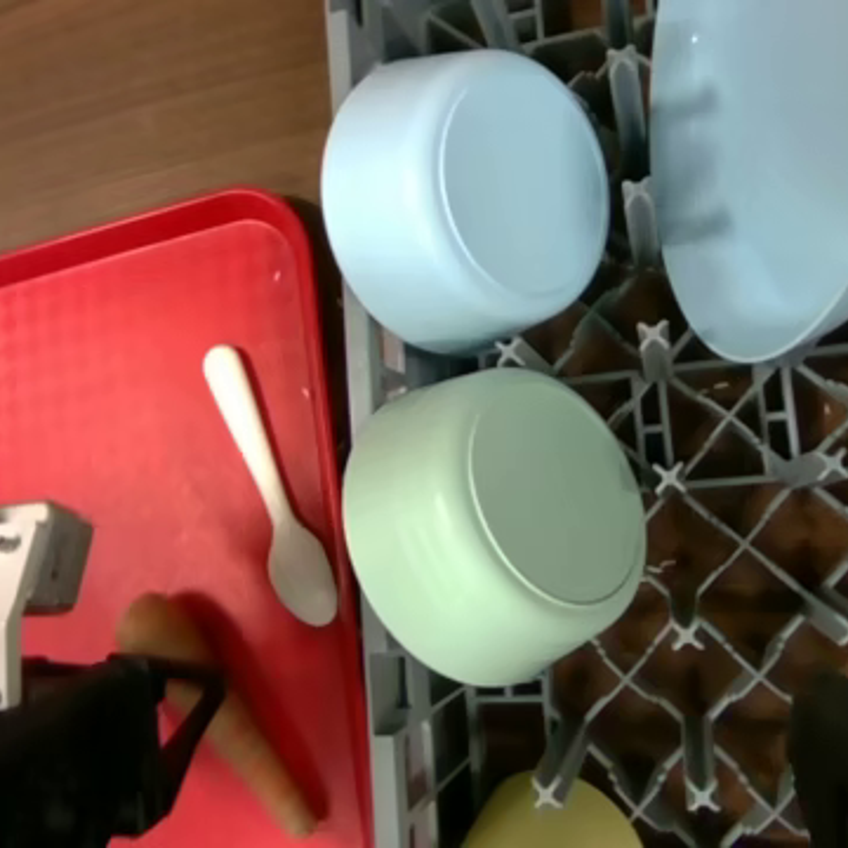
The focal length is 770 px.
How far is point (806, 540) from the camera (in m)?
0.326
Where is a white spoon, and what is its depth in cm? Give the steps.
Location: (305, 585)
Opposite edges: (225, 346), (318, 626)
Size in the image = sqrt((318 - 225)^2 + (626 - 346)^2) = 295 px
Actual size: about 15.5 cm
Distance = focal length * actual size / size in the image = 770 * 15.5 / 295 = 40.5 cm
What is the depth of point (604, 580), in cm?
26.2
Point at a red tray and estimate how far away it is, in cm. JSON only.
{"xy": [48, 399], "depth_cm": 44.9}
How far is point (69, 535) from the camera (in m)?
0.306
